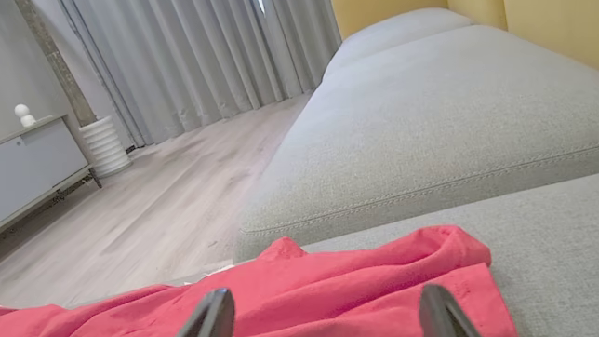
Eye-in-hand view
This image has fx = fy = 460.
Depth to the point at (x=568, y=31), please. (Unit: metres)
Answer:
The camera is 0.871 m from the point at (x=568, y=31).
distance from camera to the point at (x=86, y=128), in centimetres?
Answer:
About 312.0 cm from the camera.
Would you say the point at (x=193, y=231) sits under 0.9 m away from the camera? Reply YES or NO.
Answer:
NO
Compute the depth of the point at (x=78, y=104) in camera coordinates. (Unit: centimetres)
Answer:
Around 320.0 cm.
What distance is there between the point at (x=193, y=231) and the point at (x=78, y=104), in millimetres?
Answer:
Approximately 1968 mm.
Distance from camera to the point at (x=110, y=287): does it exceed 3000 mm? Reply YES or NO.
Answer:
NO
